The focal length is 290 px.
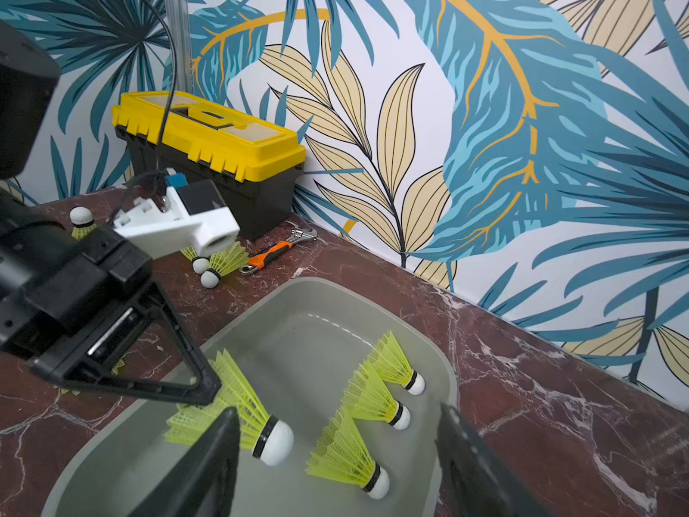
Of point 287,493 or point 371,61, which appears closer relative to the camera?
point 287,493

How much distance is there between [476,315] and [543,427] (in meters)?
0.190

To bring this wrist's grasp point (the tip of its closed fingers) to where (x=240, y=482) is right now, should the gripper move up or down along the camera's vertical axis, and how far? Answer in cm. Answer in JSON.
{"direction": "down", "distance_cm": 15.2}

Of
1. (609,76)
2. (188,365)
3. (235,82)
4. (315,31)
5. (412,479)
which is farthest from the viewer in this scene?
(235,82)

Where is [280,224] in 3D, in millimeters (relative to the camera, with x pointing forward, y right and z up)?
(651, -144, 73)

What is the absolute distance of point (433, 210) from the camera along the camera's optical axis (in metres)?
0.578

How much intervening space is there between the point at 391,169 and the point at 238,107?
408 mm

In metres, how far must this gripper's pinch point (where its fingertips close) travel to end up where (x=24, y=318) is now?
0.141

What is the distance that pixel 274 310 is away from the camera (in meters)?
0.401

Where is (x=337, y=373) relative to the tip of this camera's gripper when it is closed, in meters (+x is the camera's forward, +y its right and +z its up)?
(0.295, -0.008, -0.094)

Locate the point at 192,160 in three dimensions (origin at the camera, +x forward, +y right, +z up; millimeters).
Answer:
(504, -268, 162)

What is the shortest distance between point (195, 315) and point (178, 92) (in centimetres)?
50.8

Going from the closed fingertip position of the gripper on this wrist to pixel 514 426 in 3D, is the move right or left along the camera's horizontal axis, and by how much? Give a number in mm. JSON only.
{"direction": "right", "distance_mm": 227}

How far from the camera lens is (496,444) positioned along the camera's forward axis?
1.209ft

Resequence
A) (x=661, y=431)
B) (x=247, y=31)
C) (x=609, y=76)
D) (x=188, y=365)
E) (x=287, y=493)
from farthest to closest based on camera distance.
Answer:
(x=247, y=31)
(x=661, y=431)
(x=609, y=76)
(x=287, y=493)
(x=188, y=365)

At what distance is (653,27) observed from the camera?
0.367 meters

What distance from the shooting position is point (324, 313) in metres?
0.452

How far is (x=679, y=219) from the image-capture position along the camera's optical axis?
42.4 cm

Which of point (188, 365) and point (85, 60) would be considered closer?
point (188, 365)

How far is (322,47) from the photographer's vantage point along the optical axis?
55.4 cm

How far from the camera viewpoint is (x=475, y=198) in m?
0.535

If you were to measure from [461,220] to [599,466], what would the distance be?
37.6cm

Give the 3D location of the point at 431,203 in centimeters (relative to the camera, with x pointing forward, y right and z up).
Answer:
(57.4, 17.0, 10.2)

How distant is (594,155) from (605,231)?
0.114m

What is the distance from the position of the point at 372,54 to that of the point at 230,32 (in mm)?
347

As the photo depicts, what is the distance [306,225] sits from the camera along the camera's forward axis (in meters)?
0.670

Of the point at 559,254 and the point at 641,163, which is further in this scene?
the point at 559,254
